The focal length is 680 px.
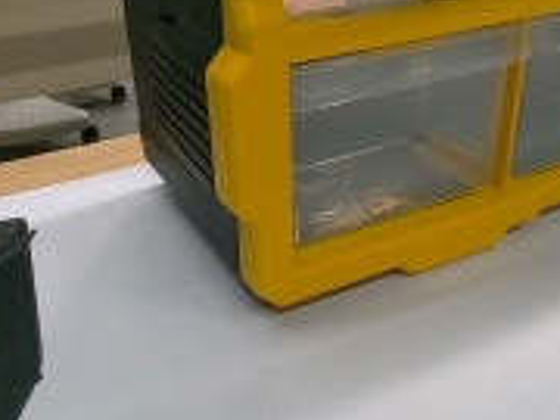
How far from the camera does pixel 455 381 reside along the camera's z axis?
0.254m

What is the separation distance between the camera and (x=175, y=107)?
0.996 ft

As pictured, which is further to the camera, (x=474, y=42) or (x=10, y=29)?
(x=10, y=29)

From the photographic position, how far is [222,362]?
267 mm

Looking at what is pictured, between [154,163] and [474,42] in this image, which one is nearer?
[474,42]

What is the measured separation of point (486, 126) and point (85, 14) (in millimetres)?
1238

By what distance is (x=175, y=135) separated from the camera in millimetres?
315

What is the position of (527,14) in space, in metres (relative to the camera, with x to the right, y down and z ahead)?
(0.104, -0.082, 0.284)

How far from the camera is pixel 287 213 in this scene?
0.846 ft

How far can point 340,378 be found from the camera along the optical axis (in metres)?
0.257

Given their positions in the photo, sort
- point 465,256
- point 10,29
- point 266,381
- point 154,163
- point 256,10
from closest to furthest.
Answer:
point 256,10 → point 266,381 → point 465,256 → point 154,163 → point 10,29

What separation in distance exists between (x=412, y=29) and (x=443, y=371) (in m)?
0.131

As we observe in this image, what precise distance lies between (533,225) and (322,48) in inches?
6.70

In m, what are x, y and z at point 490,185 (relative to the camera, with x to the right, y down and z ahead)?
(0.102, -0.012, 0.328)

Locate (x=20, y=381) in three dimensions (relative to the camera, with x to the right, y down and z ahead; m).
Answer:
(-0.033, 0.022, 0.086)

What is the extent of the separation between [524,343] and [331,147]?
0.361 ft

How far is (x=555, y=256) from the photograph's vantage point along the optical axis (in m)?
0.322

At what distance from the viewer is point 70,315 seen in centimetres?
29.3

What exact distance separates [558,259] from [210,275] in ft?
0.540

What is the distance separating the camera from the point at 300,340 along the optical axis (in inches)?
10.88

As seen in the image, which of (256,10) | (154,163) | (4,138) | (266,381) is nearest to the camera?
(256,10)

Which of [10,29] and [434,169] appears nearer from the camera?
[434,169]

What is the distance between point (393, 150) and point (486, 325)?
0.083 m
